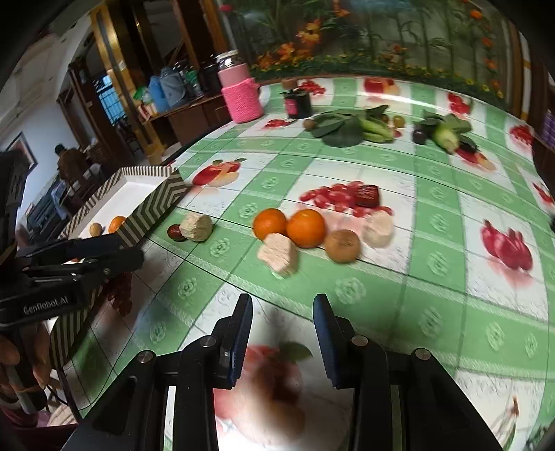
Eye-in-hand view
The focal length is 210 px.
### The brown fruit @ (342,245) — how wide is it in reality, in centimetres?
approximately 2.7 cm

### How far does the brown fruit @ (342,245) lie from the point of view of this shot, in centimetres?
approximately 15.0 cm

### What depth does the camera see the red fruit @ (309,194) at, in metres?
approximately 0.224 m

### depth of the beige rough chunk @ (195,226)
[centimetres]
approximately 19.6 cm

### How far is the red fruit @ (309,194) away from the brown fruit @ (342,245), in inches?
approximately 3.7 in

